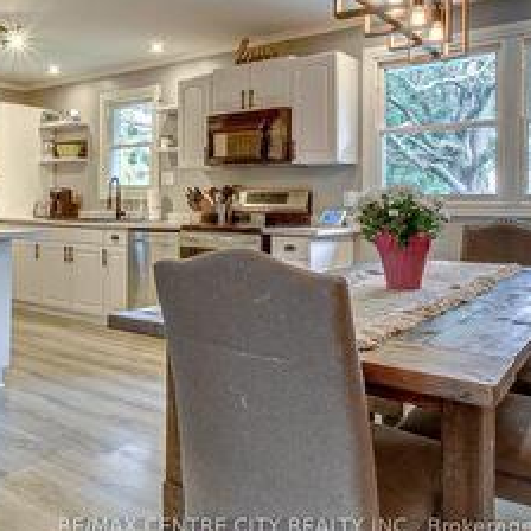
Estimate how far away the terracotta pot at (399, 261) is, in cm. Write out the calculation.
Edge pixels: (372, 241), (432, 241)
True size ≈ 21.5 cm
Apparent size = 432 - 372 = 60 px
Focal length ≈ 570 px
Distance from the camera = focal length * true size / apparent size = 570 * 21.5 / 60 = 204.2 cm
